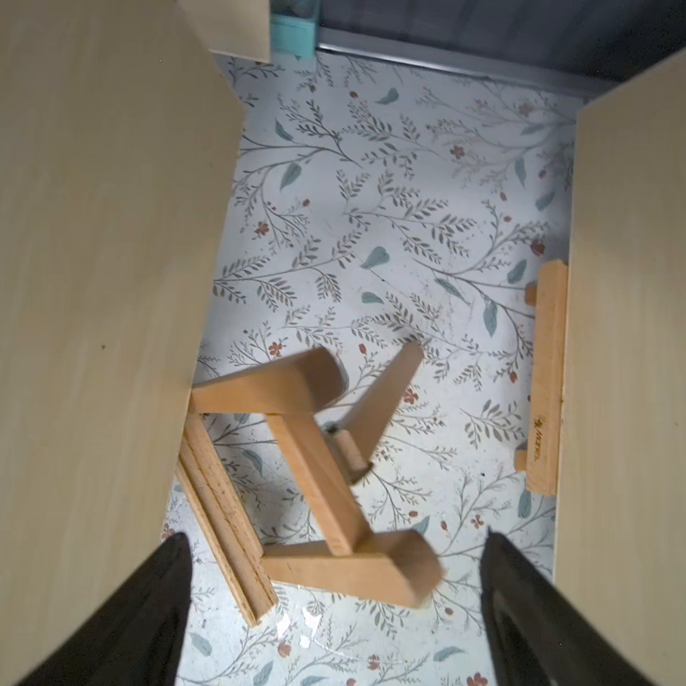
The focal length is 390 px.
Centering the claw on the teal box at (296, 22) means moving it two inches to the left and seven inches up.
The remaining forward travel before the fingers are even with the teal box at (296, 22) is sixteen inches.
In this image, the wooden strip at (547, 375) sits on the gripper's right.
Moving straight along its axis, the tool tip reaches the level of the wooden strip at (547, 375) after nine inches.
